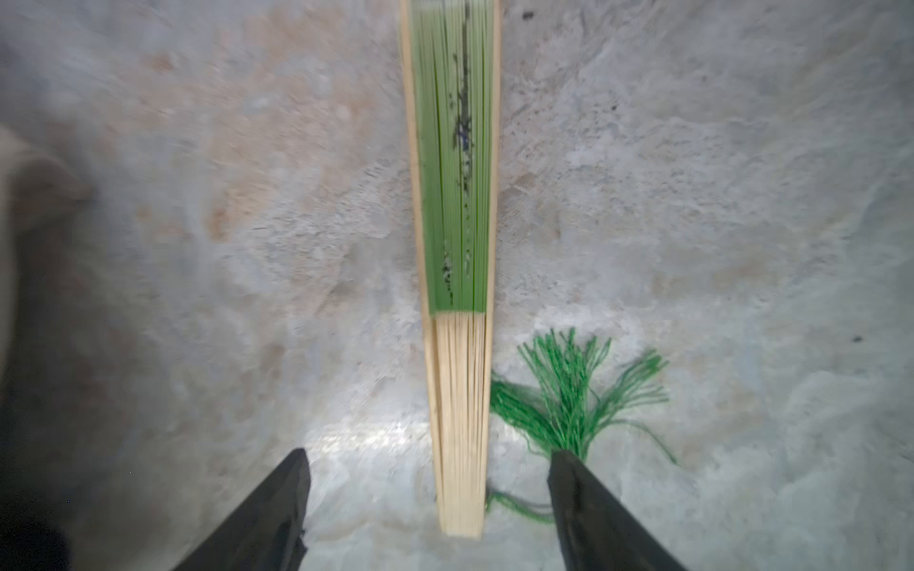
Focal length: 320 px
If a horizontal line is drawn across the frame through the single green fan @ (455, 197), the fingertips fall below it.
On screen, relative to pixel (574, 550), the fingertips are higher.
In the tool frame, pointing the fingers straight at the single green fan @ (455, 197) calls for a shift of 0.4 cm to the right and 6.3 cm up.
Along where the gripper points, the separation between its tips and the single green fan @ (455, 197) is 5.3 cm.
